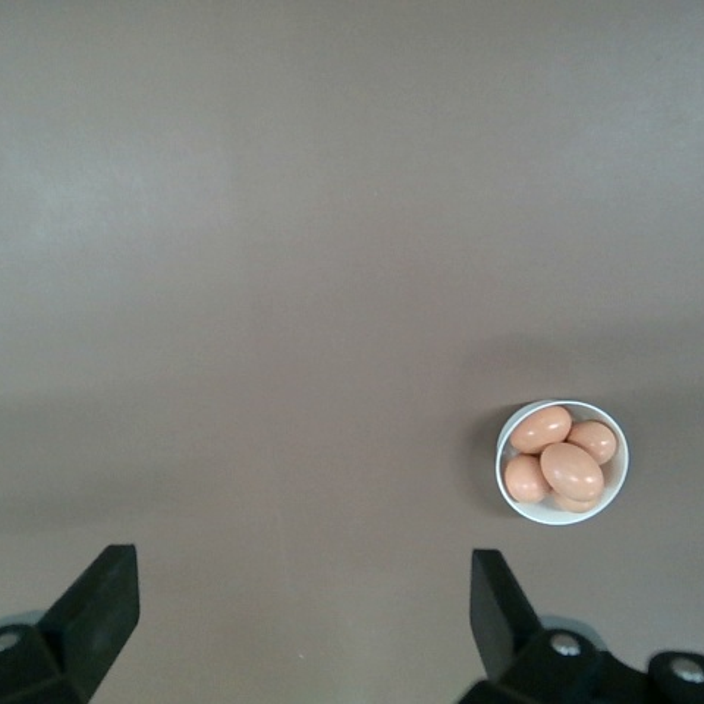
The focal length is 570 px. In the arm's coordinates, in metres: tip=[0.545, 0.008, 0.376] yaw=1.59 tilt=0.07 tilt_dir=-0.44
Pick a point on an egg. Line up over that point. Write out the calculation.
Egg: pixel (569, 470)
Going straight down, the gripper lands at: (343, 346)
Error right in the image: about 0.193 m
Error up in the image: about -0.098 m
Image right, in the arm's axes = (cos(yaw), sin(yaw)) = (cos(1.59), sin(1.59)) = (-0.019, 1.000)
Image up, in the arm's axes = (-sin(yaw), cos(yaw)) = (-1.000, -0.019)
Move = error right * image right + error up * image up = 0.193 * (-0.019, 1.000) + (-0.098) * (-1.000, -0.019) = (0.094, 0.195) m
Goal = tip + move = (0.545, 0.008) + (0.094, 0.195) = (0.639, 0.203) m
Length of the move = sqrt(0.094^2 + 0.195^2) = 0.216 m
Lined up to begin with (within 0.02 m)? 0.216 >= 0.02, so no
